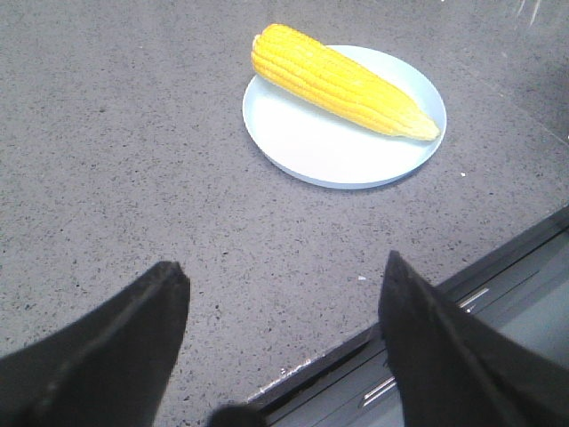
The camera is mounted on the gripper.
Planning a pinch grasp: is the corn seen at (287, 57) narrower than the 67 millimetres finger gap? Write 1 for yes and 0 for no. 1
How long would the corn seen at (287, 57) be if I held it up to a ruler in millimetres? 183 millimetres
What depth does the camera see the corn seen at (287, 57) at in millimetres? 381 millimetres
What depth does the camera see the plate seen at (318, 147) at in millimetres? 381 millimetres
